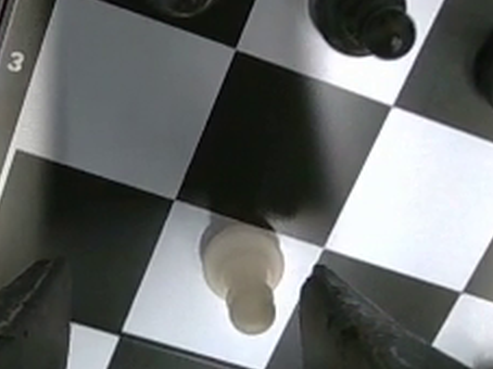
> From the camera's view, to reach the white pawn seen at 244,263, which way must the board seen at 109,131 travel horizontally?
Right.
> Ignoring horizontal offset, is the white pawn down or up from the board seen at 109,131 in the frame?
Down.
